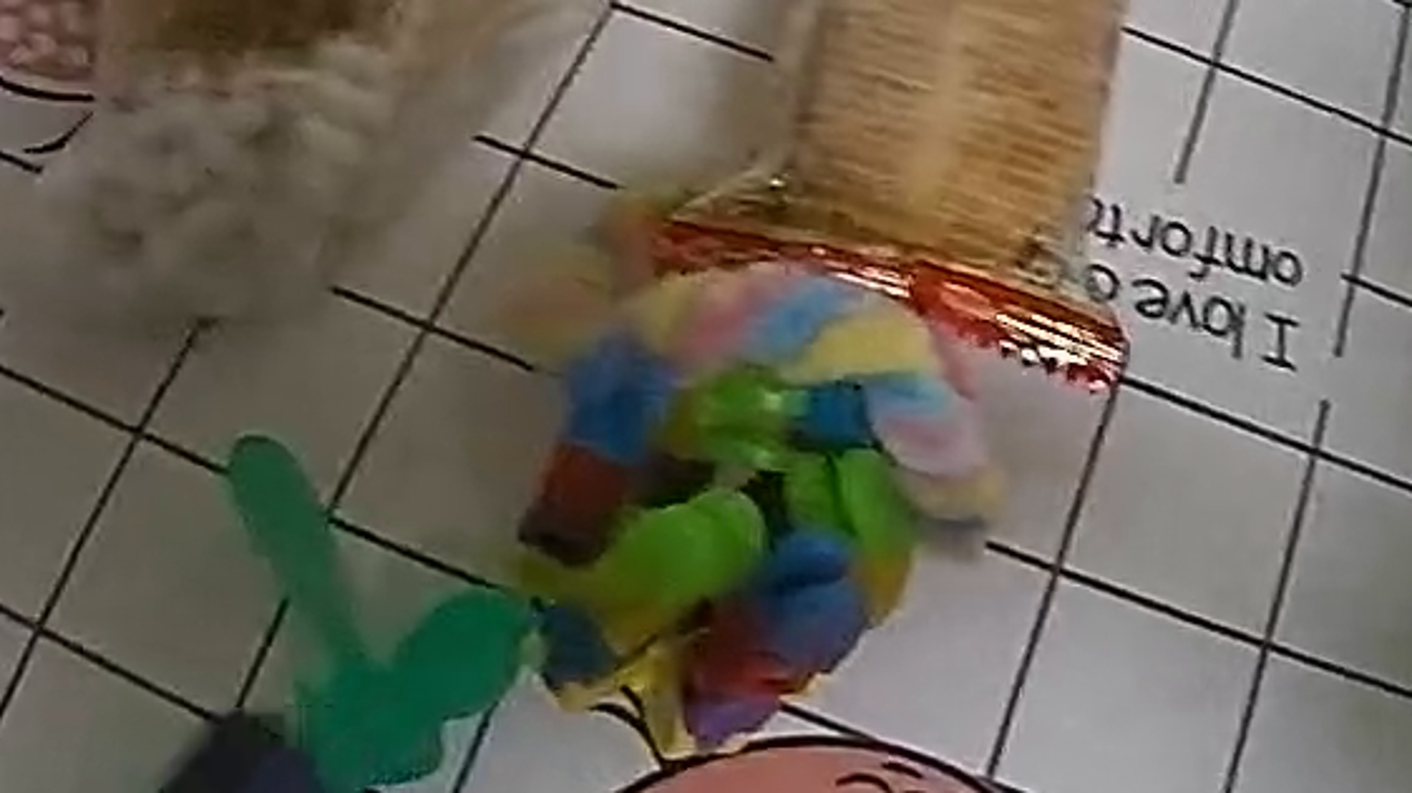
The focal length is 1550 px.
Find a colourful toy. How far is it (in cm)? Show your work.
Pixel: (768, 441)
Edges: (586, 348), (860, 636)
Size in pixels = √((860 - 586)² + (636 - 348)²) = 398 px
Real size ≈ 4.0 cm
Depth = focal length × real size / size in pixels = 1550 × 4.0 / 398 = 15.6 cm
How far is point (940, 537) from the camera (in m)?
0.197
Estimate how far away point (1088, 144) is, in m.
0.193
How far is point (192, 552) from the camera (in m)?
0.179
